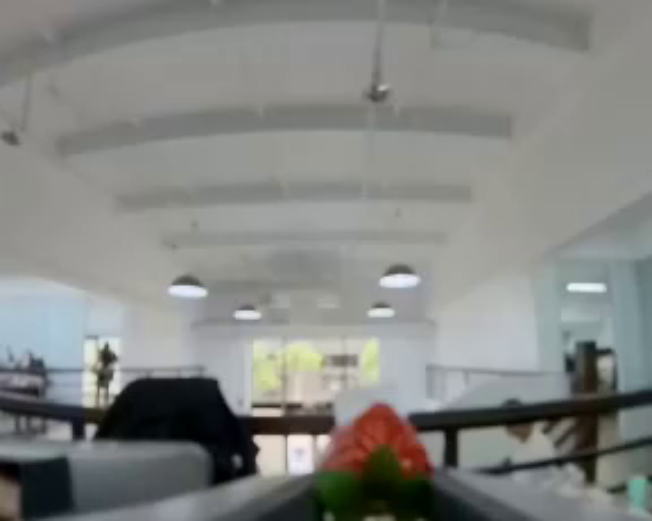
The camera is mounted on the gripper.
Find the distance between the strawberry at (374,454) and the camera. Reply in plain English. I'd estimate 0.3 feet.
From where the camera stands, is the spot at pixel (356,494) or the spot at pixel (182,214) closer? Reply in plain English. The spot at pixel (356,494) is nearer the lens.
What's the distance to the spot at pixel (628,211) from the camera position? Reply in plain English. I'd say 6.0 feet.
